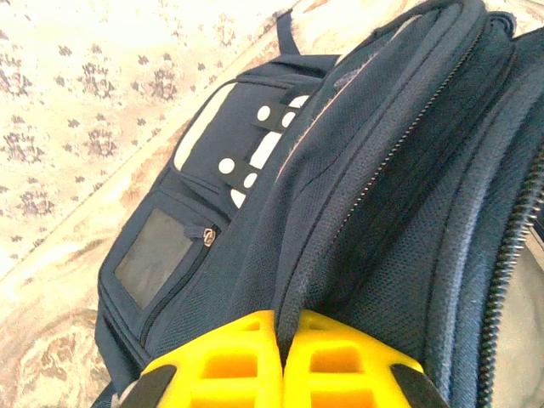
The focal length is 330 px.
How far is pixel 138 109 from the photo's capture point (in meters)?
0.440

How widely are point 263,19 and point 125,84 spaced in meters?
0.226

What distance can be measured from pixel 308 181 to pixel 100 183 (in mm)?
446

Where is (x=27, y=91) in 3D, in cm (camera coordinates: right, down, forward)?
(-26.0, -12.1, 35.4)

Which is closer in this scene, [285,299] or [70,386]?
[285,299]

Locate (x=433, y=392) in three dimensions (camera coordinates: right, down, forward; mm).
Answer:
(27, 31, 54)

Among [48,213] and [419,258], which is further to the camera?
[48,213]

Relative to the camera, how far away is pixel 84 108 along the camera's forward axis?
15.63 inches

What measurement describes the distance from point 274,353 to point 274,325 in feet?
0.038

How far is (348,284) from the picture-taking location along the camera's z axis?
0.287ft

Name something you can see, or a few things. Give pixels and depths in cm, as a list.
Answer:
- backpack [366, 221]: 8.5 cm

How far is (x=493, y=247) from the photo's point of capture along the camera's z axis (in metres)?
0.074

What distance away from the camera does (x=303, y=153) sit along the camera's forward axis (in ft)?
0.325

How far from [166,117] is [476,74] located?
444mm

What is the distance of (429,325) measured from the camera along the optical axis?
0.072 meters

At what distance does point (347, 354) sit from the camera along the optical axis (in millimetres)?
70

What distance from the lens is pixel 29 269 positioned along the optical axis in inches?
17.66
